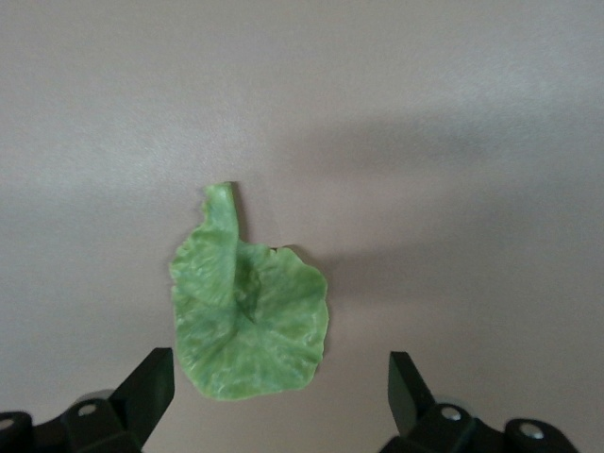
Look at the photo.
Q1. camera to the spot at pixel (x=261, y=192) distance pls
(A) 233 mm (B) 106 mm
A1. (A) 233 mm

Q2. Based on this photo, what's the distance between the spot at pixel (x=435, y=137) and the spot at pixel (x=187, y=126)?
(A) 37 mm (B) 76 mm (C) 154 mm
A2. (C) 154 mm

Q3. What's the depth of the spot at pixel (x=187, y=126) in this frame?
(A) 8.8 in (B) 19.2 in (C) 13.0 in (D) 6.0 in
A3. (A) 8.8 in

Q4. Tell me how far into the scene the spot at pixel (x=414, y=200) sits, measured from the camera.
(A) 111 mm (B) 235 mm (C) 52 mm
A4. (B) 235 mm

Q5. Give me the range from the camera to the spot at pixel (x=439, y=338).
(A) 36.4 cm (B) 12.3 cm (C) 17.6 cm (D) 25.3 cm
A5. (D) 25.3 cm

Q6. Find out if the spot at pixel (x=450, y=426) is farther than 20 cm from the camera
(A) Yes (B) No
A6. (B) No

